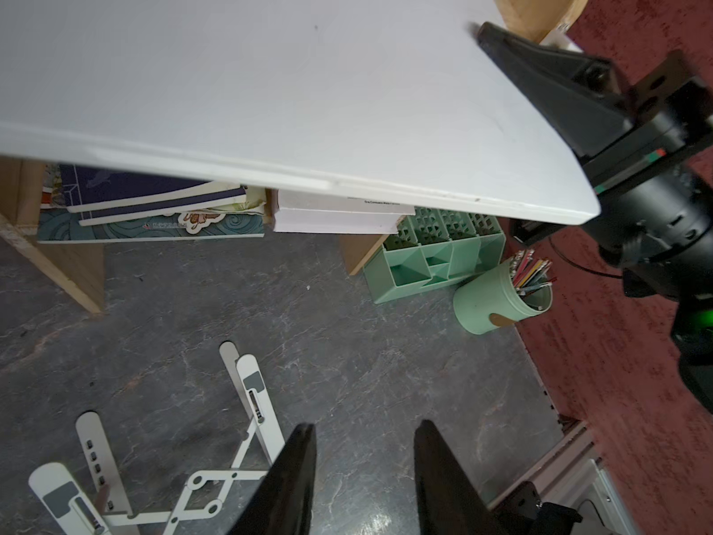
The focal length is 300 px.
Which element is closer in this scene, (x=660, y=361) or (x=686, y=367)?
(x=686, y=367)

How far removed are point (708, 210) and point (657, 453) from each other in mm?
656

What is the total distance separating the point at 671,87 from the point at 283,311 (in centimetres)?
48.7

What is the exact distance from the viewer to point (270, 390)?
0.46 m

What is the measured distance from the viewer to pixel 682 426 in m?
0.51

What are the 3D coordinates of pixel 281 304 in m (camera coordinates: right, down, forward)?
(-0.127, 0.058, 0.517)

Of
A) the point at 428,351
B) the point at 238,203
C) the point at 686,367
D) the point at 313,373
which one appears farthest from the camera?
the point at 428,351

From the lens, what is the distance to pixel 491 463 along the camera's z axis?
54.2cm

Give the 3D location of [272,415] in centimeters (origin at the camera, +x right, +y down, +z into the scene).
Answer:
(-10.2, 16.8, 36.8)

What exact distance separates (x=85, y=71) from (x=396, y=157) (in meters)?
0.07

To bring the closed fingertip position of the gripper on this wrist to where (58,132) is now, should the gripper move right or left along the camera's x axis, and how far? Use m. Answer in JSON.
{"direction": "left", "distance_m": 0.060}

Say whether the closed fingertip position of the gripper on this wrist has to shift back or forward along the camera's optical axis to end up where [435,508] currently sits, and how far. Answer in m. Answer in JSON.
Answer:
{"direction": "back", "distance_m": 0.025}

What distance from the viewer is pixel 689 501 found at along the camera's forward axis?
1.704 ft

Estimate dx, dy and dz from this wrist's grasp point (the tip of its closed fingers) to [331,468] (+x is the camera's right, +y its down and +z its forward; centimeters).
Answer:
(-3.9, 22.8, 35.2)

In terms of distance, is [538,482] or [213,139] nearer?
[213,139]

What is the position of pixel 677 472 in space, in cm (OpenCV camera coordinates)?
(58.1, 34.6, 52.6)

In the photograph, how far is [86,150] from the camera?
6.2 cm

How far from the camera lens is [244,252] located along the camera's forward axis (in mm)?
528

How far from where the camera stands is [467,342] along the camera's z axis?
628 millimetres

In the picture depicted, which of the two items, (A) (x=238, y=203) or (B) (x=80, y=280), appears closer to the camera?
(A) (x=238, y=203)

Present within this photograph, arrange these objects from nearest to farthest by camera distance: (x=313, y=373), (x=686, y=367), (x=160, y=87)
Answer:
(x=160, y=87) < (x=686, y=367) < (x=313, y=373)

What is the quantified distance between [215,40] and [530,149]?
124 mm

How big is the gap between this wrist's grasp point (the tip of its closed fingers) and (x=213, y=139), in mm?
89

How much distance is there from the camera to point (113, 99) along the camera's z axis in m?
0.07

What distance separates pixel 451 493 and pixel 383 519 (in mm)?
487

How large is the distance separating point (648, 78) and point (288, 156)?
191 millimetres

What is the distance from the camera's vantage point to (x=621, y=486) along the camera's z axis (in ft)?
2.00
